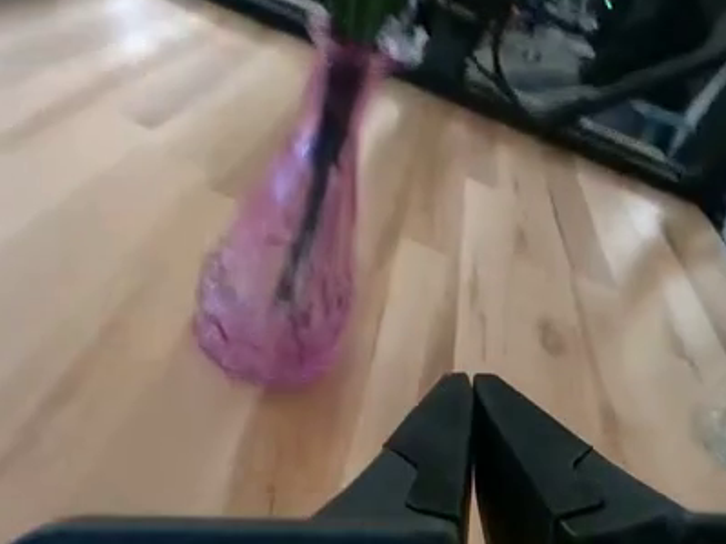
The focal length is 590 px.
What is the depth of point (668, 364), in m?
0.405
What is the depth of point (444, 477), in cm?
6.7
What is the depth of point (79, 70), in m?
0.418
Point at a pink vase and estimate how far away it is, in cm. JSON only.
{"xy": [275, 297], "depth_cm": 24.6}
